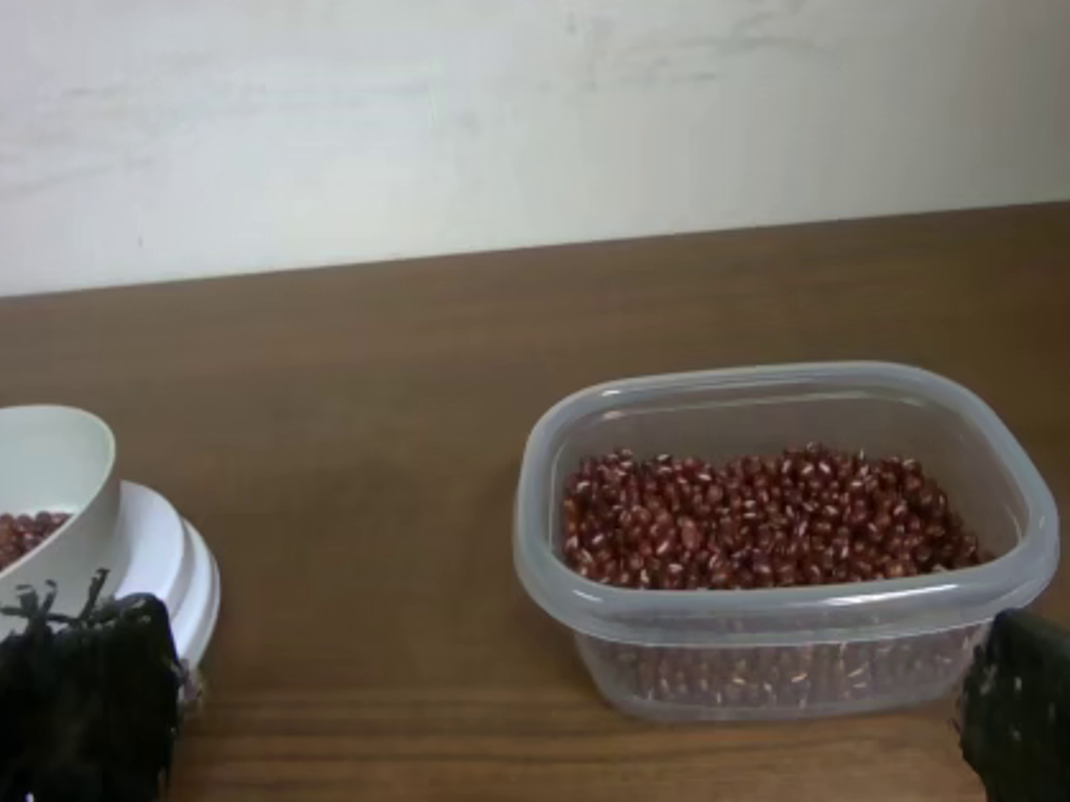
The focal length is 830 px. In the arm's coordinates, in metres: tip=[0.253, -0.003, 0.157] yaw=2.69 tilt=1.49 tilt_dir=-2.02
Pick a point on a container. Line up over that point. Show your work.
Container: pixel (828, 650)
Spot straight below the gripper: below the picture
Offset right in the picture ≈ 0.056 m
Offset up in the picture ≈ 0.096 m
Picture right, in the arm's axes = (cos(yaw), sin(yaw)) = (cos(2.69), sin(2.69)) = (-0.900, 0.436)
Picture up, in the arm's axes = (-sin(yaw), cos(yaw)) = (-0.436, -0.900)
Move = offset right · picture right + offset up · picture up = 0.056 · (-0.900, 0.436) + 0.096 · (-0.436, -0.900) = (-0.092, -0.062) m
Goal = tip + move = (0.253, -0.003) + (-0.092, -0.062) = (0.161, -0.065) m
Length of the move = √((-0.092)² + (-0.062)²) = 0.111 m
Lined up before moving (within 0.02 m)? 0.111 ≥ 0.02, so no
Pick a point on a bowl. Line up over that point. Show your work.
Bowl: pixel (21, 458)
Spot straight below the gripper: below the picture
Offset right in the picture ≈ -0.234 m
Offset up in the picture ≈ 0.193 m
Picture right, in the arm's axes = (cos(yaw), sin(yaw)) = (cos(2.69), sin(2.69)) = (-0.900, 0.436)
Picture up, in the arm's axes = (-sin(yaw), cos(yaw)) = (-0.436, -0.900)
Move = offset right · picture right + offset up · picture up = -0.234 · (-0.900, 0.436) + 0.193 · (-0.436, -0.900) = (0.126, -0.276) m
Goal = tip + move = (0.253, -0.003) + (0.126, -0.276) = (0.379, -0.279) m
Length of the move = √(0.126² + (-0.276)²) = 0.303 m
Lined up before moving (within 0.02 m)? 0.303 ≥ 0.02, so no
